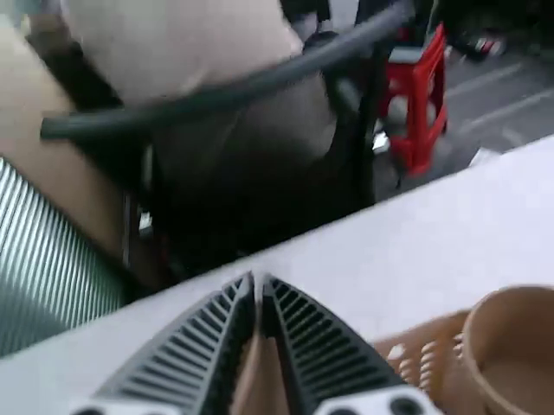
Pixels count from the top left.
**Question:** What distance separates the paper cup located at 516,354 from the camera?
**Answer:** Around 31.8cm.

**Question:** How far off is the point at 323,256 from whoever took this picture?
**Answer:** Around 44.2cm.

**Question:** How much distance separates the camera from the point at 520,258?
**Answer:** Around 38.5cm.

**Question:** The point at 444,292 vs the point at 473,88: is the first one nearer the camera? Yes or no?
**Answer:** Yes.

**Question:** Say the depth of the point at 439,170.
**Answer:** Around 147.3cm.

